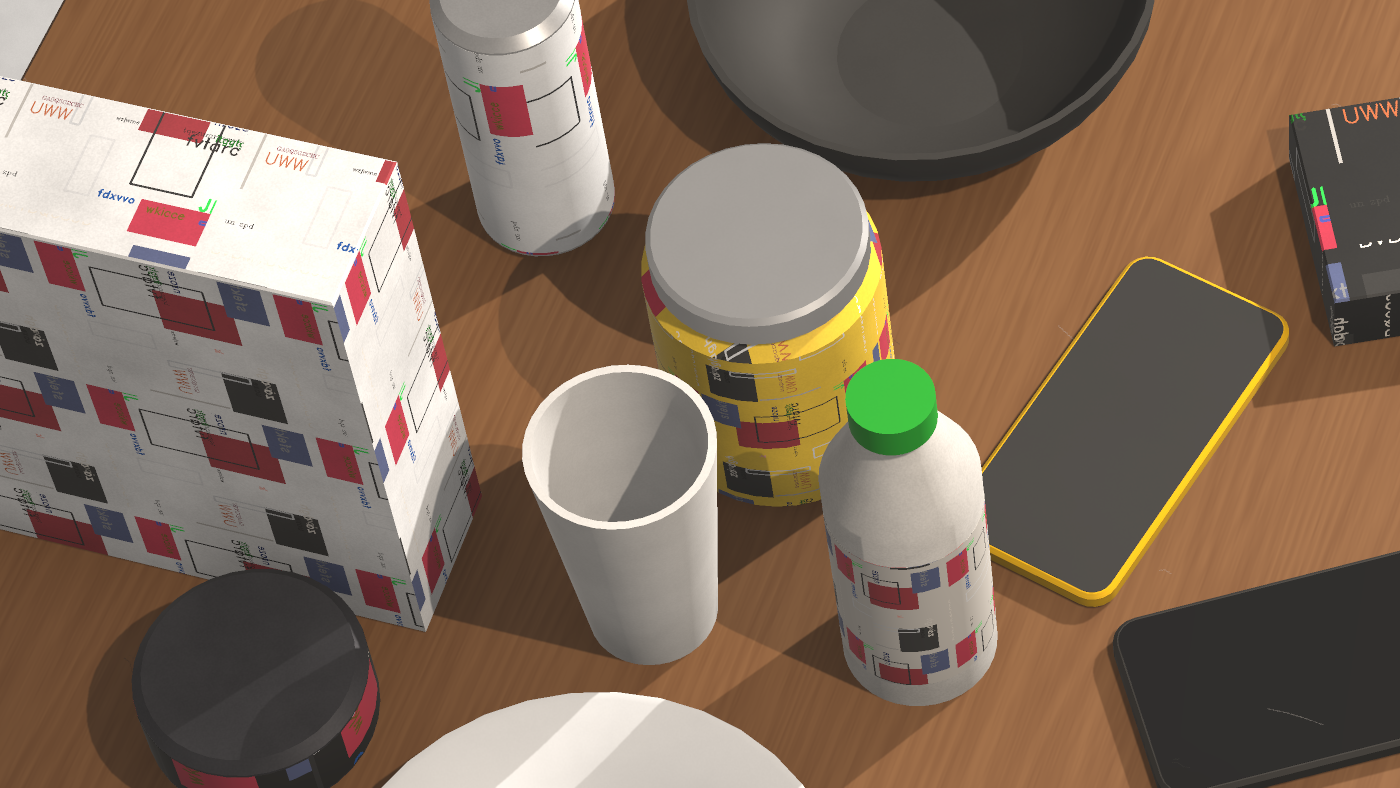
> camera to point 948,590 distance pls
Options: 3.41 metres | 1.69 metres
1.69 metres
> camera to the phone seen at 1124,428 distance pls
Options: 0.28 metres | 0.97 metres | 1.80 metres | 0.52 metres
1.80 metres
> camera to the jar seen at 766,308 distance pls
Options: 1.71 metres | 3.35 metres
1.71 metres
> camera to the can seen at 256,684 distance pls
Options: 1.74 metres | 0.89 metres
1.74 metres
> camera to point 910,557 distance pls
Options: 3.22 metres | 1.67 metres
1.67 metres
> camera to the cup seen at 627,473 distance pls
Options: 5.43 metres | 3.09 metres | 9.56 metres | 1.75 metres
1.75 metres
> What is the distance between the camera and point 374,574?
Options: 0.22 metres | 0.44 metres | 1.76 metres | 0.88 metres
1.76 metres
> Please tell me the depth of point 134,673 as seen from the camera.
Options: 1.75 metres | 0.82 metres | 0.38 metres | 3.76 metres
1.75 metres
